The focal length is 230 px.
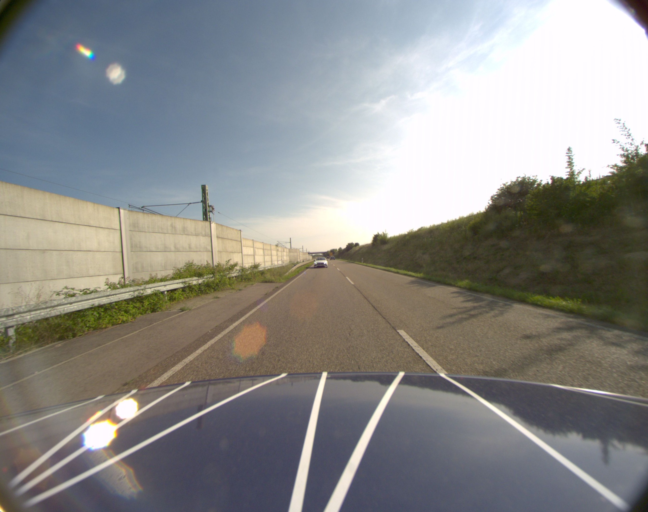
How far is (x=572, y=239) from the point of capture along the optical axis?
9515 mm

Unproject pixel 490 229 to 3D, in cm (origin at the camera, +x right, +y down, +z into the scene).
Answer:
(1074, -186, 1478)

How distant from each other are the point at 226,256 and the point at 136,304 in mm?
10508

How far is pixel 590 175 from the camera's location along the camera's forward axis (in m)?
11.1

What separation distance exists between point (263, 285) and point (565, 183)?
16187mm

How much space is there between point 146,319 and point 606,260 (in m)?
14.4

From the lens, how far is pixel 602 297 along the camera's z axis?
21.3 ft

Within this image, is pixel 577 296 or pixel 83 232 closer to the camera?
pixel 577 296

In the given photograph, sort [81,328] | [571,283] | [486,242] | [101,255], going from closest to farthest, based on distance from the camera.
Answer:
1. [81,328]
2. [571,283]
3. [101,255]
4. [486,242]

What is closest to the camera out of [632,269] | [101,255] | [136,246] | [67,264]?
[632,269]

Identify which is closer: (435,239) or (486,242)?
(486,242)

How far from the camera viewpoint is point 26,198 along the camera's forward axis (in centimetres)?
721

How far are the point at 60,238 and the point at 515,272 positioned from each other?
18055 millimetres

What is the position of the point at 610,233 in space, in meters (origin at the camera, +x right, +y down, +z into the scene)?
(10.61, -0.94, 8.47)

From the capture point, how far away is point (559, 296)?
24.5 feet

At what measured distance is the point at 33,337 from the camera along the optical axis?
4.17 m

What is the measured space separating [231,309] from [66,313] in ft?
11.9

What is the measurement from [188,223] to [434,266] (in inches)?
671

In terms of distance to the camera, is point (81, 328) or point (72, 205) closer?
point (81, 328)

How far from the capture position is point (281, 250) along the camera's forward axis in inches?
1949

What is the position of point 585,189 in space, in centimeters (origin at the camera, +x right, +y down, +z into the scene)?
(1145, -303, 999)

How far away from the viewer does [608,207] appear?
30.6 ft

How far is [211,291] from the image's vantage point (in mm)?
10620
